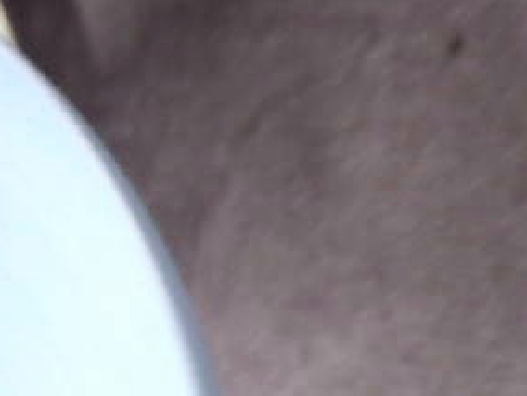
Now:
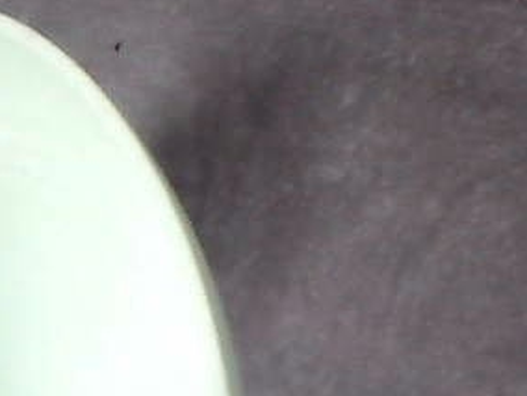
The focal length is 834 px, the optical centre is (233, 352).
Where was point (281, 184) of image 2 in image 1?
hidden
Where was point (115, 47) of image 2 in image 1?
out of view
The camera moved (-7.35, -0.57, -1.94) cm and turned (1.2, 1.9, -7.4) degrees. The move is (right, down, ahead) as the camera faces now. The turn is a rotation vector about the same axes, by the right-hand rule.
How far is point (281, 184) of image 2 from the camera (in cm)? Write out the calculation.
Match in image 1: hidden, so can't triangulate
Depth by eye ~ 32.2 cm
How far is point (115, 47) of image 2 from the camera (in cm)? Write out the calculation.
Match in image 1: out of view, so can't triangulate
Depth by eye ~ 36.4 cm
